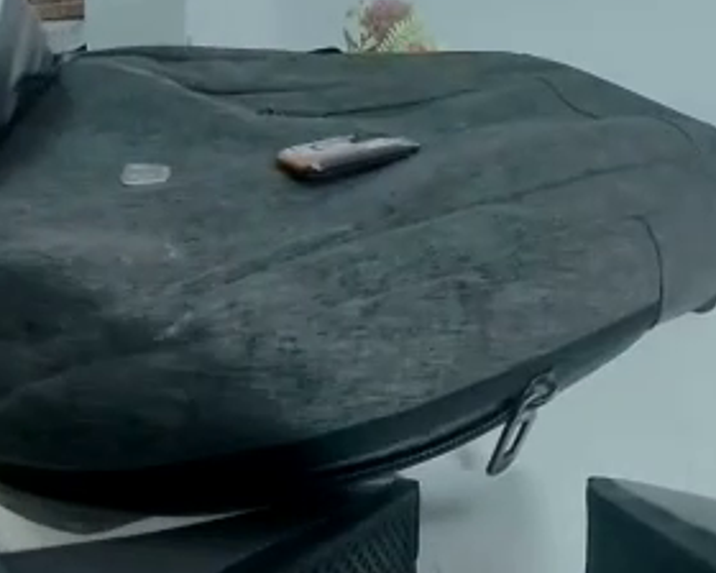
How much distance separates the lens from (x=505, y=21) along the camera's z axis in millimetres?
552

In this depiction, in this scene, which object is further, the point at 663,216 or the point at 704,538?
the point at 663,216

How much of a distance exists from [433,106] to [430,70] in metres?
0.078

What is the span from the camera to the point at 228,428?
9.3cm

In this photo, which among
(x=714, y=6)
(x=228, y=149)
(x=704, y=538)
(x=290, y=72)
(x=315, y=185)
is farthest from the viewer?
(x=714, y=6)

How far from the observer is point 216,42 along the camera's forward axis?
745 mm

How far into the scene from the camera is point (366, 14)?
1.403ft

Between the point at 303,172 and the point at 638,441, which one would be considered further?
the point at 303,172

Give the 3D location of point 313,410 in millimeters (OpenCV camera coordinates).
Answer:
(-11, 29, 92)

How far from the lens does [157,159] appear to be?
192 millimetres

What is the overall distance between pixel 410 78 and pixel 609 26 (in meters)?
0.452

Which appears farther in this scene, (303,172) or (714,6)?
(714,6)

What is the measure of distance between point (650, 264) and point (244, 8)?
936 millimetres

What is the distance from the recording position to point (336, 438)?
92mm

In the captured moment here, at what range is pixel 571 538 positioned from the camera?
97mm

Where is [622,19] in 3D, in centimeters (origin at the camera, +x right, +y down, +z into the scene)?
(38.4, -44.7, 44.5)

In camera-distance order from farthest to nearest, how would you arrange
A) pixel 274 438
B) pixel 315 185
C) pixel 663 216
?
pixel 315 185, pixel 663 216, pixel 274 438

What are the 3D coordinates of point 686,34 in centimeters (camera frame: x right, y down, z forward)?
(48.1, -42.4, 39.7)

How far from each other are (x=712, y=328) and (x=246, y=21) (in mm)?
977

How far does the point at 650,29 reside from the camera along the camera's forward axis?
42.7 cm

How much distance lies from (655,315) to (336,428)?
109 mm

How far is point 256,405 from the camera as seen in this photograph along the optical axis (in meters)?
0.092

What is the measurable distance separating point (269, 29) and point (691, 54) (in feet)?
2.698
